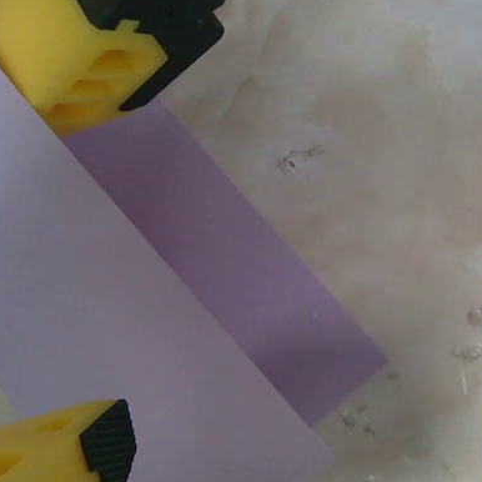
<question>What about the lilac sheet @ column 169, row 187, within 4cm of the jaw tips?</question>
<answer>No</answer>
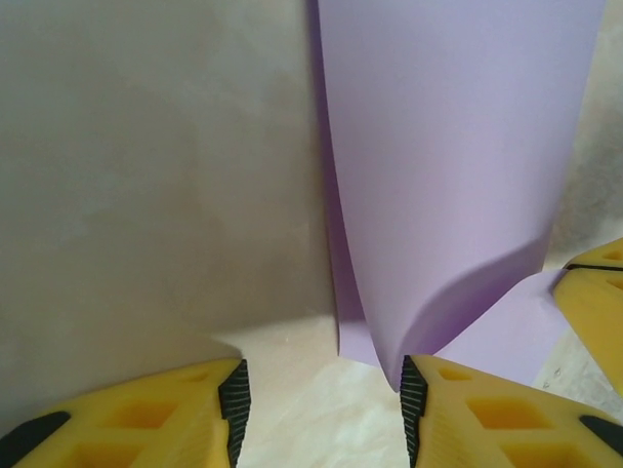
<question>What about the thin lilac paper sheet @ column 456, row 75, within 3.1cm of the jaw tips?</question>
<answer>No</answer>
